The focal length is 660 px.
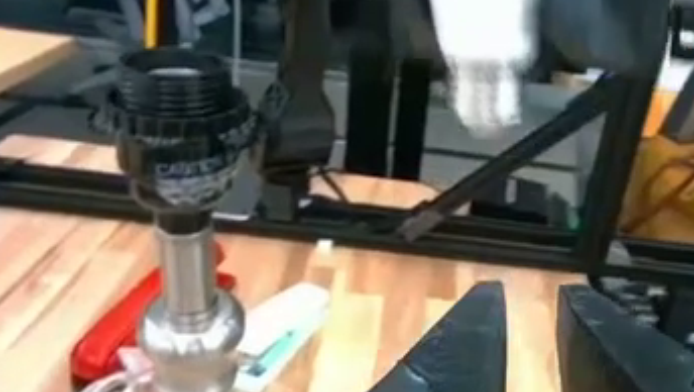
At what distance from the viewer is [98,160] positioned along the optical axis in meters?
0.929

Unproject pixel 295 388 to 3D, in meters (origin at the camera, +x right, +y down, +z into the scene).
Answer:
(-0.041, 0.165, 0.572)

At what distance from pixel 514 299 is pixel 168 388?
1.624 feet

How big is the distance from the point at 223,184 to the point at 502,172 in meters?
0.537

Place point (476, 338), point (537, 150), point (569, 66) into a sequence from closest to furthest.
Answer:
point (476, 338) < point (569, 66) < point (537, 150)

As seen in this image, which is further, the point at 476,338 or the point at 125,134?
the point at 125,134

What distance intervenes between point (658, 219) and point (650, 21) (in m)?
1.074

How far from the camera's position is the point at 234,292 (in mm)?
692

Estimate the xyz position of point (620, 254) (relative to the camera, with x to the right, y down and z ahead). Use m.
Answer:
(0.336, 0.071, 0.758)

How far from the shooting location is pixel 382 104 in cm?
113.0

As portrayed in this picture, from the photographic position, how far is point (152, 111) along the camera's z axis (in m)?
0.217

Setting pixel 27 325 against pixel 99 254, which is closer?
pixel 27 325

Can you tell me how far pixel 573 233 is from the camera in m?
0.792

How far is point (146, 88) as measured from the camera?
0.218 metres

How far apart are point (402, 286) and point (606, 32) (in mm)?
526

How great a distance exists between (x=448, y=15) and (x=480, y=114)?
33mm

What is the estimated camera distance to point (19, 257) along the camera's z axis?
0.739 meters

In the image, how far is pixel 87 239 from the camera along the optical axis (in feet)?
2.548

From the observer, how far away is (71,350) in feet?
1.819

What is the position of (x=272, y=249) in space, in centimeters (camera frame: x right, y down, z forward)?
(-7.9, 6.1, 76.4)

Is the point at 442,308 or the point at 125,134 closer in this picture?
the point at 125,134

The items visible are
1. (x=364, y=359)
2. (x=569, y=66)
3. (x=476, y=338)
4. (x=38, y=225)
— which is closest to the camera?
(x=476, y=338)

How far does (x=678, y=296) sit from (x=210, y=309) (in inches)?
25.90
